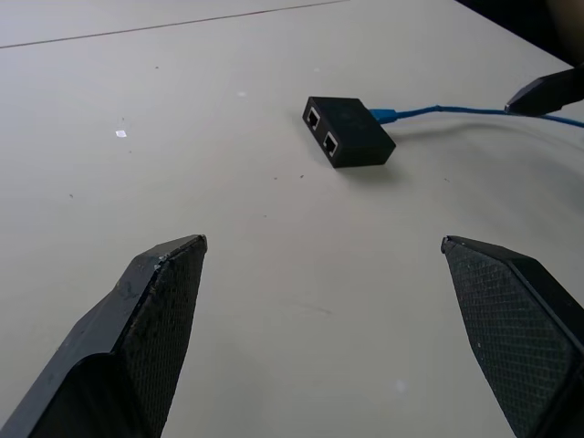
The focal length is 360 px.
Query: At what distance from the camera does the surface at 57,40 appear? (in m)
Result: Approximately 0.242 metres.
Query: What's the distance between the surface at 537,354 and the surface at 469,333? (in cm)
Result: Approximately 2.2 centimetres.
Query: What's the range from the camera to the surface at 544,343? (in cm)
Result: Approximately 6.2 centimetres.
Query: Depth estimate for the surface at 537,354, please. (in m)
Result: Approximately 0.063 metres.
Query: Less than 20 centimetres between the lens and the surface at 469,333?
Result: Yes.
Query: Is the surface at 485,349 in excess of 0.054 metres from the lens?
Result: Yes.
